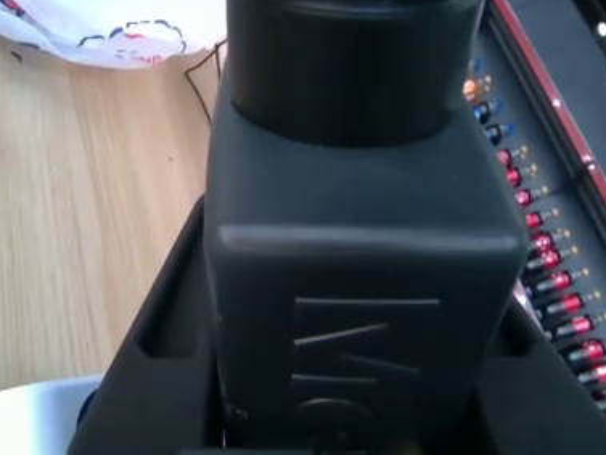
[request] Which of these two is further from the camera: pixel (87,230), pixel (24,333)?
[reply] pixel (87,230)
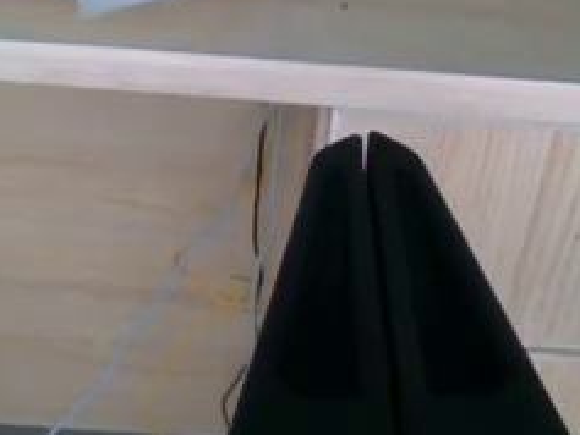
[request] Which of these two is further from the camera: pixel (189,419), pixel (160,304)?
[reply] pixel (189,419)
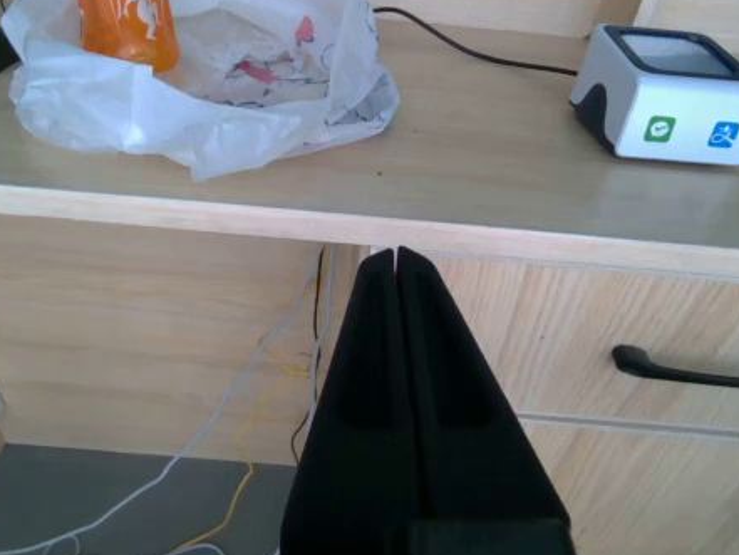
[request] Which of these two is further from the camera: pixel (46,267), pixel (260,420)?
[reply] pixel (260,420)
